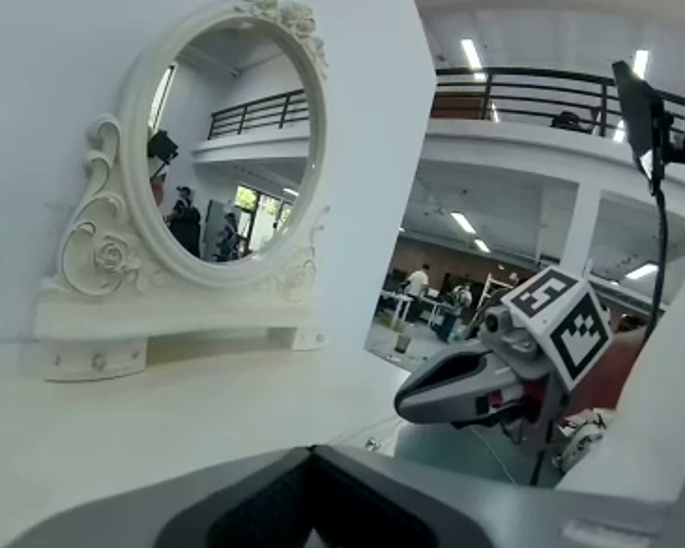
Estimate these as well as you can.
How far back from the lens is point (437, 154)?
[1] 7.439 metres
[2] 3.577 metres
[2]
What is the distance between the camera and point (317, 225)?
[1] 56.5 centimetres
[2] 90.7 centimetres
[2]
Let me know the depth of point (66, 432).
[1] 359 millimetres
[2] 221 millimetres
[2]
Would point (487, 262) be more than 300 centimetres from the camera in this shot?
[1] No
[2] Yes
[2]
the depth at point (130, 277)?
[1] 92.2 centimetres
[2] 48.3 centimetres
[2]
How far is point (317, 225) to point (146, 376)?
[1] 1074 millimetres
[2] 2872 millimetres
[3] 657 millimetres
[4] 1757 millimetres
[3]
